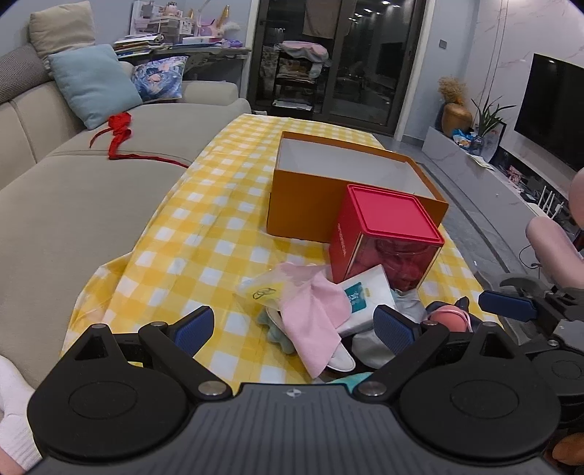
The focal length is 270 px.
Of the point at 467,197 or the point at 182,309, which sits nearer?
the point at 182,309

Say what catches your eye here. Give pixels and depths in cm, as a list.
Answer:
- yellow-and-white checked tablecloth [204, 234]: 42.7 cm

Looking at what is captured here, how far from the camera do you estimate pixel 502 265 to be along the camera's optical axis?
1197 mm

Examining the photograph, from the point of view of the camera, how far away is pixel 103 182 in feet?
1.66

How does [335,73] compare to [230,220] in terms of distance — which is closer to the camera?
[230,220]

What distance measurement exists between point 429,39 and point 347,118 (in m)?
1.34

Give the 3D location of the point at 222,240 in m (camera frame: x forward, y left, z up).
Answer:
(0.421, 0.110, 0.004)

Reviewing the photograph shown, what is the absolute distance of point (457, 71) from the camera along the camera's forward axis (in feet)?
6.84

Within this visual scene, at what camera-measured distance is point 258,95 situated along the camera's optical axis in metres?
2.58

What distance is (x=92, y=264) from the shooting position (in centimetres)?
33.0

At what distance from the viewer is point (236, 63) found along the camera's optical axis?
2.20 m

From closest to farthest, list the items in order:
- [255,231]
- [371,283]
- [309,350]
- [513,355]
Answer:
1. [513,355]
2. [309,350]
3. [371,283]
4. [255,231]

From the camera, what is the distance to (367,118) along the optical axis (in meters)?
2.77

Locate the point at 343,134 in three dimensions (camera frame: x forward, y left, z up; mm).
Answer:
(1012, -201, 434)

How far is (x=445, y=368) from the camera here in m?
0.06

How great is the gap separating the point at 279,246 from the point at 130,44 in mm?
1709

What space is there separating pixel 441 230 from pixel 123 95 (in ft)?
4.32

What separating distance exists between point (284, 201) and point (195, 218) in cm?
16.6
